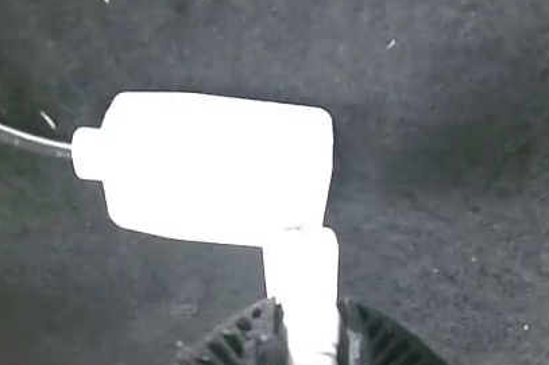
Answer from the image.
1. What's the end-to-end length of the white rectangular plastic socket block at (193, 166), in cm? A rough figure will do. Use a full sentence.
Physically, the white rectangular plastic socket block at (193, 166) is about 6 cm in length.
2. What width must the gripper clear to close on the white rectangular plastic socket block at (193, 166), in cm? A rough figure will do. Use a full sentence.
The true width of the white rectangular plastic socket block at (193, 166) is 3 cm.
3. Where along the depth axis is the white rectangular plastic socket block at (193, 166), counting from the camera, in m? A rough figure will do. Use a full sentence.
From where the picture was taken, the white rectangular plastic socket block at (193, 166) is about 0.13 m away.
